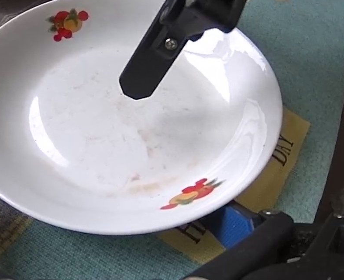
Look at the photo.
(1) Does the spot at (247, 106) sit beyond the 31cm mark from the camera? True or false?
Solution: False.
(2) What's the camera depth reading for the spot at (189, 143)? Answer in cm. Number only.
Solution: 17.8
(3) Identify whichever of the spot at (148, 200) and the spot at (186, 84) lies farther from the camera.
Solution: spot at (186, 84)
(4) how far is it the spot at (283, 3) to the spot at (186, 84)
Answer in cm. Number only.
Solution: 19.0
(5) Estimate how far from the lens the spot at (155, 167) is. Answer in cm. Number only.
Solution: 16.8
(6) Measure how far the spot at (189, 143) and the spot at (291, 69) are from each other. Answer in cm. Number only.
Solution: 12.5
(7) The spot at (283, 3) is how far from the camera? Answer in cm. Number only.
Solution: 31.5
